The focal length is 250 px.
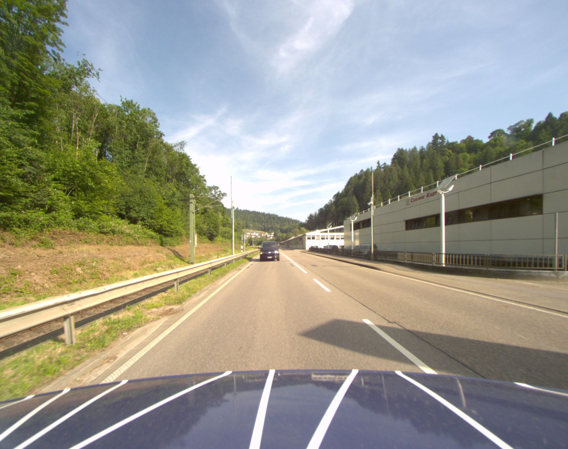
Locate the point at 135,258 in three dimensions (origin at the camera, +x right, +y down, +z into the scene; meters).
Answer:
(-12.85, 3.01, 20.37)

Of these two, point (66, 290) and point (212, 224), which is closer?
point (66, 290)

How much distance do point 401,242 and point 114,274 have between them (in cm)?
3027

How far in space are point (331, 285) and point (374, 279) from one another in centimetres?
248

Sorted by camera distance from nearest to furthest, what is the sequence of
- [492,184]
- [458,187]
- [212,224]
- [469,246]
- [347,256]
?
[492,184]
[469,246]
[458,187]
[347,256]
[212,224]

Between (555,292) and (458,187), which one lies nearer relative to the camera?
(555,292)

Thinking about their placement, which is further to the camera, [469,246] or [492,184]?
[469,246]

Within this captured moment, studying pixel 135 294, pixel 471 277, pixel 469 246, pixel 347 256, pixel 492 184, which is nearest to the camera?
pixel 135 294

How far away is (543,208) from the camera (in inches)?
606

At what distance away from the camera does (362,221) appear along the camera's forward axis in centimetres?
4540

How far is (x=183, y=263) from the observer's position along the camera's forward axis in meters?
26.3

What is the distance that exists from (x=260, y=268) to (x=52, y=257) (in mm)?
12346

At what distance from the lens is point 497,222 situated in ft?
59.0

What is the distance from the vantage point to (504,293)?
7.56m

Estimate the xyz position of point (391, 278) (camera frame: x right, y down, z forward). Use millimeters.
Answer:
(4825, 2473, 11193)

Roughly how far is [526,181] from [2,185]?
30370 millimetres

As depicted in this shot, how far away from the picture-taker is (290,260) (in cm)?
2437

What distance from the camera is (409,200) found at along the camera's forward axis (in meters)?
30.0

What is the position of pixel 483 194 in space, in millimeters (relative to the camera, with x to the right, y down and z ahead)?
(14744, -2109, 19246)

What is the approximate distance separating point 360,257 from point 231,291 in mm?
16121

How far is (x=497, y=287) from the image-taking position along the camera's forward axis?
848 centimetres

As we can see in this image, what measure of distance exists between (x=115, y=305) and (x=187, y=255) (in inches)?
1123

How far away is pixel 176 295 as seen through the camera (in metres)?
7.21
